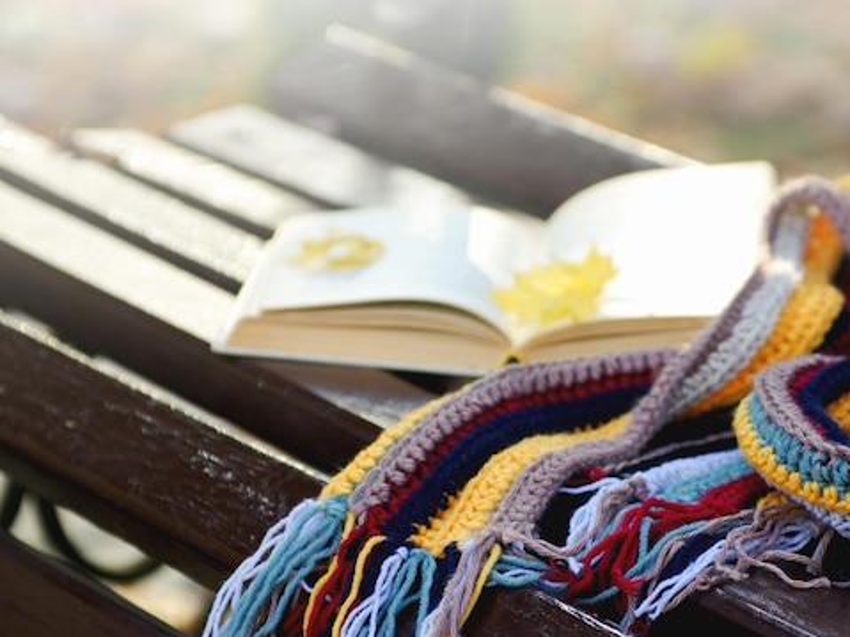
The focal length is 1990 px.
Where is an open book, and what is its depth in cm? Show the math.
Pixel: (506, 274)
Opposite edges: (229, 316), (756, 236)
Size in pixels = √((756 − 229)² + (316 − 236)²) = 533 px
Actual size ≈ 25.8 cm
Depth = focal length × actual size ÷ size in pixels = 1990 × 25.8 ÷ 533 = 96.3 cm
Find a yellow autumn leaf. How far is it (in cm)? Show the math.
Pixel: (558, 291)
Opposite edges: (499, 306), (616, 272)
Size in pixels = √((616 − 499)² + (306 − 272)²) = 122 px
Actual size ≈ 5.8 cm
Depth = focal length × actual size ÷ size in pixels = 1990 × 5.8 ÷ 122 = 94.6 cm
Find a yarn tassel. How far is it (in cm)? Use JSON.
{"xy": [252, 621], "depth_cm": 79.1}
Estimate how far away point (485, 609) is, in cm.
79.0
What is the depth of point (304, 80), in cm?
123.4
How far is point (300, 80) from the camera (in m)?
1.234
